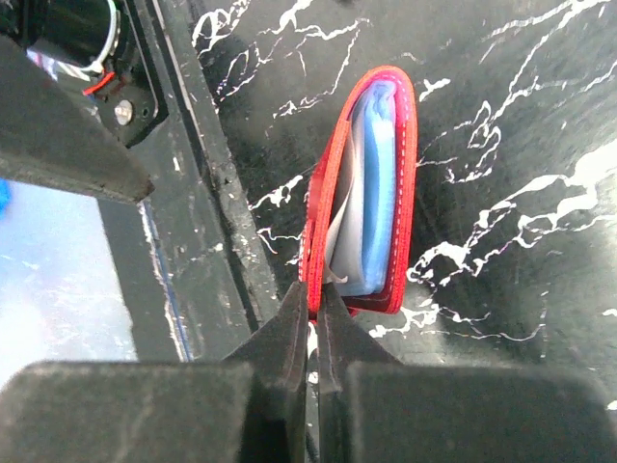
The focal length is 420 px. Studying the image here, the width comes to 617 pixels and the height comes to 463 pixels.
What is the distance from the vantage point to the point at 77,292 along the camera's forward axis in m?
0.386

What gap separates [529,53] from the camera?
181 mm

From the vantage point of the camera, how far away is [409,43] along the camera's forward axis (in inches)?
8.36

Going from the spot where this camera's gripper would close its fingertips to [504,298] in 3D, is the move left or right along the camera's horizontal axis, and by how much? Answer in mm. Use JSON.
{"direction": "right", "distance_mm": 87}

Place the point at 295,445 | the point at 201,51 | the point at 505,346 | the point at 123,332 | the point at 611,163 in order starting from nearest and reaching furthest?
the point at 295,445 → the point at 611,163 → the point at 505,346 → the point at 201,51 → the point at 123,332

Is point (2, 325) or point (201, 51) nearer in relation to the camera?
point (201, 51)

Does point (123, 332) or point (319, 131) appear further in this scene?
point (123, 332)

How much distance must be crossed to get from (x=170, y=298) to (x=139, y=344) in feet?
0.178

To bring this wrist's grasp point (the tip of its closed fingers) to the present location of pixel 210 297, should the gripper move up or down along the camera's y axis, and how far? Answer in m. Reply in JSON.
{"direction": "down", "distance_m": 0.026}

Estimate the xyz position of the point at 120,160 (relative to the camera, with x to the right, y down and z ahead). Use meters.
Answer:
(-0.063, -0.024, 0.141)

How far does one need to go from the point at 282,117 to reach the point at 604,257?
0.183 metres

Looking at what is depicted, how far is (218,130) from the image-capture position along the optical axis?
29.4 centimetres

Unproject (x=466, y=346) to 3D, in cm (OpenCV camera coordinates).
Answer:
(7.4, 5.4, 19.5)

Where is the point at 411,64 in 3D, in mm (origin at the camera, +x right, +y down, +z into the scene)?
(52, -85, 212)

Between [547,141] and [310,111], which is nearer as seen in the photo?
[547,141]

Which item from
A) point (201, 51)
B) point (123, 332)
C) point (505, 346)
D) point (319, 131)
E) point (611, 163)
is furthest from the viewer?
point (123, 332)

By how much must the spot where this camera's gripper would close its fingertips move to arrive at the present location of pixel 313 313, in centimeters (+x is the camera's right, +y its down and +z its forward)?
(0.0, 0.2, -3.2)

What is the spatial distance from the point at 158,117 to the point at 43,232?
0.665 ft

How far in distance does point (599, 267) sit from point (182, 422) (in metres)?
0.186

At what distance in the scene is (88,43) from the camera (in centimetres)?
32.3

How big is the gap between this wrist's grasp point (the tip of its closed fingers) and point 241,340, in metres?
0.147

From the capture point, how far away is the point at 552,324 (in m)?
0.175

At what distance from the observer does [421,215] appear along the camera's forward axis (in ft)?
0.681

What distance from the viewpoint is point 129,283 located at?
1.114 ft

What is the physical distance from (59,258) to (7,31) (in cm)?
21.3

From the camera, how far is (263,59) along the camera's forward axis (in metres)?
0.266

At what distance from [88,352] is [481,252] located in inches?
13.65
